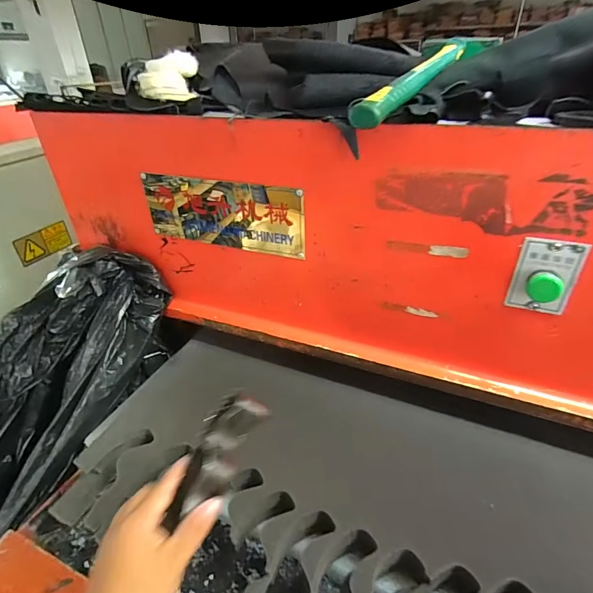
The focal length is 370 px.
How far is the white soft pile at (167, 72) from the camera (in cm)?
54.2
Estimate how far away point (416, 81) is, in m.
0.413
